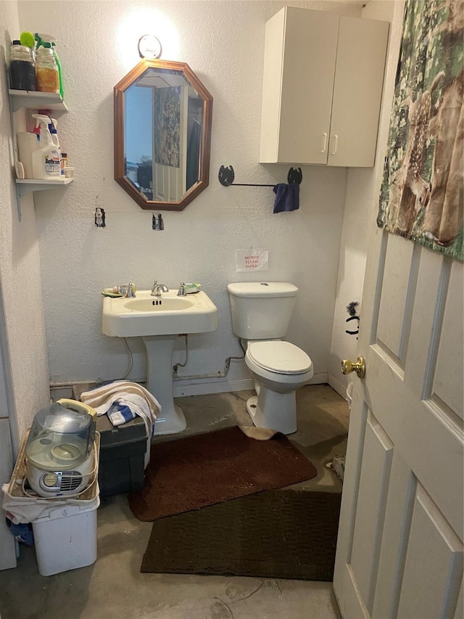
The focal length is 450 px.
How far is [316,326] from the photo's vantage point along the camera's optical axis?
308cm

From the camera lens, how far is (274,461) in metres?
2.33

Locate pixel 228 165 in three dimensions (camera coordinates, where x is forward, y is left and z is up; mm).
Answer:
(2604, 23, 830)

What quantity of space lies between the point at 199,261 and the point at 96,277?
60 centimetres

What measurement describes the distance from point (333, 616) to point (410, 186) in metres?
1.42

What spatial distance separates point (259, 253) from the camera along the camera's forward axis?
2805mm

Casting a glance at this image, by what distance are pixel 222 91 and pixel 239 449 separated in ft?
6.40

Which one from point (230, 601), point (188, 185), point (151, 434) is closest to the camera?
point (230, 601)

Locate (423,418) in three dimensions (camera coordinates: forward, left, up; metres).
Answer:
(0.98, -0.41, -0.23)

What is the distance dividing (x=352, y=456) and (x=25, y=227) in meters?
1.69

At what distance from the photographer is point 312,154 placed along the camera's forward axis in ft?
7.93

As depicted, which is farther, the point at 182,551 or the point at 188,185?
the point at 188,185

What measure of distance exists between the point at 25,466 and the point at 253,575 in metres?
0.94

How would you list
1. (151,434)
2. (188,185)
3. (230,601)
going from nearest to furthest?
(230,601) → (151,434) → (188,185)

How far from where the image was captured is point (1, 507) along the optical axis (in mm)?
1593

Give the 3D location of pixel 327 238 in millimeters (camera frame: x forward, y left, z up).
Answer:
(2900, -611, 455)

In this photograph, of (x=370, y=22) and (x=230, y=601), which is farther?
(x=370, y=22)

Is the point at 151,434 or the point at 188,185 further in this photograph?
the point at 188,185

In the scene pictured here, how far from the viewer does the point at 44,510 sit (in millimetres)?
1566

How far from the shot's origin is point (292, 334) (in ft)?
10.0

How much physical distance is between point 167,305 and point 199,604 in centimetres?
144

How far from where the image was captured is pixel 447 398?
90 cm

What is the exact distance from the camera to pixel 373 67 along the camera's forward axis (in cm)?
236
